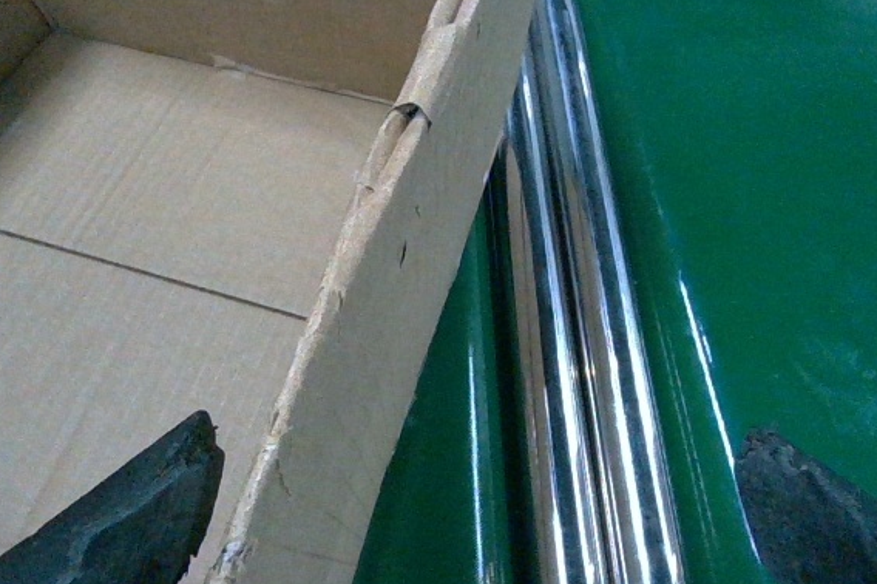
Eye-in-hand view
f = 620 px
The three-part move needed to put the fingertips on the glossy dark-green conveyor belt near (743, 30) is 20.7 centimetres right, 1.5 centimetres up and 38.7 centimetres forward.
